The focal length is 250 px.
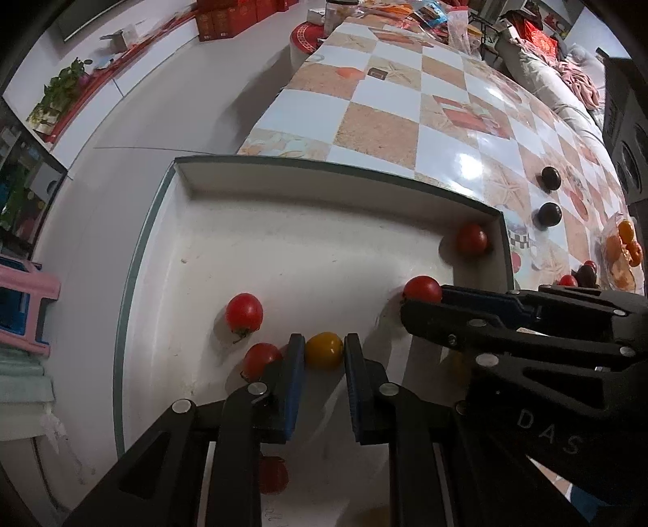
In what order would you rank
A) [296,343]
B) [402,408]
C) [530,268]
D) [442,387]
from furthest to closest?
1. [530,268]
2. [442,387]
3. [296,343]
4. [402,408]

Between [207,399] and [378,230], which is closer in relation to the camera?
[207,399]

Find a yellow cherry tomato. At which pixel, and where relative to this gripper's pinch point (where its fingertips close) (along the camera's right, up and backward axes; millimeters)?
[324, 350], offset (-1, 1, 16)

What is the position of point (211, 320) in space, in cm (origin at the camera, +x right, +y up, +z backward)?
(-6.5, -2.4, -12.8)

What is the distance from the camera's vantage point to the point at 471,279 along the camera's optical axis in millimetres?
149

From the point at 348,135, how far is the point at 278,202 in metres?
0.082

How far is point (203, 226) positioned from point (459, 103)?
28.6 centimetres

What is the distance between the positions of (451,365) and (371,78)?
271 millimetres

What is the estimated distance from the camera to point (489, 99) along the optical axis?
0.218 meters

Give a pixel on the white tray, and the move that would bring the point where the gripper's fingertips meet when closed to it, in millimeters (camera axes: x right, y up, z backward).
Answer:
(324,174), offset (-1, 90, 3)

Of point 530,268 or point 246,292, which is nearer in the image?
point 246,292

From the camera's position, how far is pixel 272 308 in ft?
0.435

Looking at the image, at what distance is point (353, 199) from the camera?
145 millimetres

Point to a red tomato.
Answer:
(261, 359)

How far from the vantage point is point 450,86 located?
212 mm

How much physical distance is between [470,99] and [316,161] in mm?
252

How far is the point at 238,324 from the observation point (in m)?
0.114

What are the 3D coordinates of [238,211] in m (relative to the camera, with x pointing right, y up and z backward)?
(-0.055, 0.041, -0.145)

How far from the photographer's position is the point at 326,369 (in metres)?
0.118

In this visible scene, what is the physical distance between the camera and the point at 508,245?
0.402 ft
